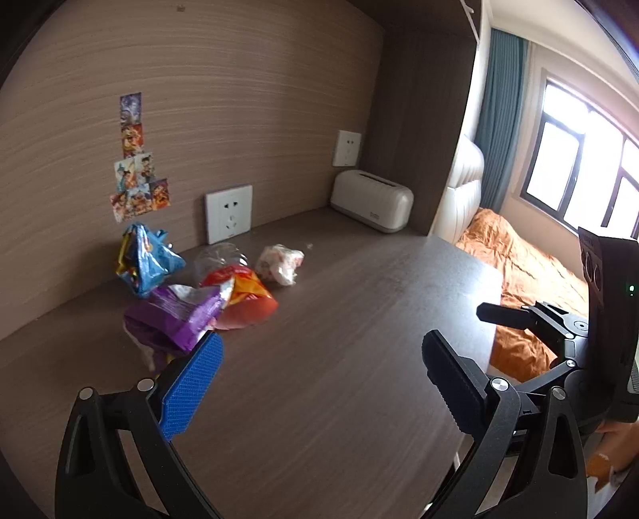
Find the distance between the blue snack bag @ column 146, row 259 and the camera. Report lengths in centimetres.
Around 23.0 cm.
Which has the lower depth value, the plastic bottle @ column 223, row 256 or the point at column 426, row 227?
The plastic bottle @ column 223, row 256.
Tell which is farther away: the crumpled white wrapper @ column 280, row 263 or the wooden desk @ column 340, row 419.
The crumpled white wrapper.
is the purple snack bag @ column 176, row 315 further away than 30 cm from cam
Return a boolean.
False
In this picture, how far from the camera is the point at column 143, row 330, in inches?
Around 6.1 in.
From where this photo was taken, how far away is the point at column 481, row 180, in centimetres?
Around 170.5 cm.
